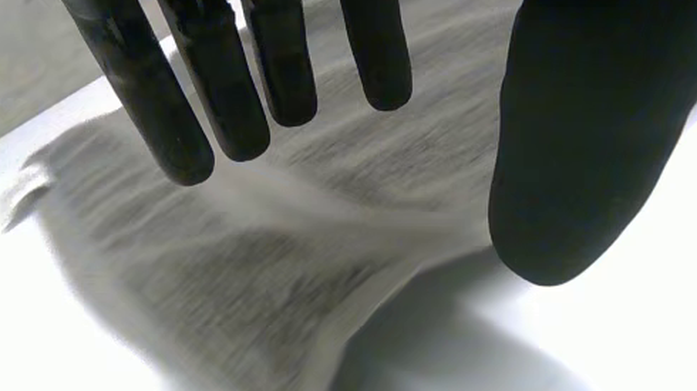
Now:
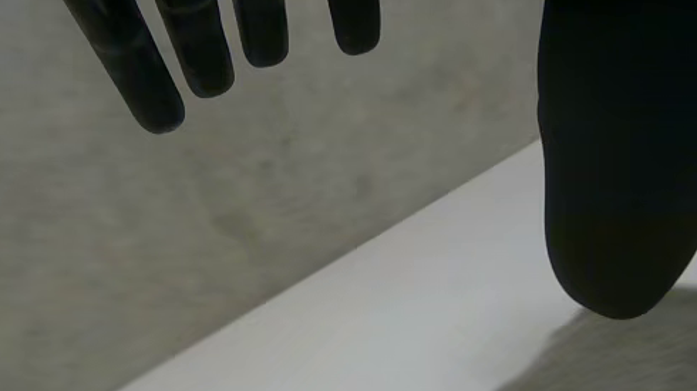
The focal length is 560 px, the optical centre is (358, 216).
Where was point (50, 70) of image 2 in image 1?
out of view
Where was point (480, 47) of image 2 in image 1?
out of view
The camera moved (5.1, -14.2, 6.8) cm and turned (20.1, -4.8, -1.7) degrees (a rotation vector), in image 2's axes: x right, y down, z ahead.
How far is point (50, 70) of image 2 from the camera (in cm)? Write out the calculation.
Same point in image 1: out of view, so can't triangulate
Estimated depth: about 57.5 cm
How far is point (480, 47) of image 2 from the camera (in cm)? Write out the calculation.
Same point in image 1: out of view, so can't triangulate
Estimated depth: about 85.0 cm
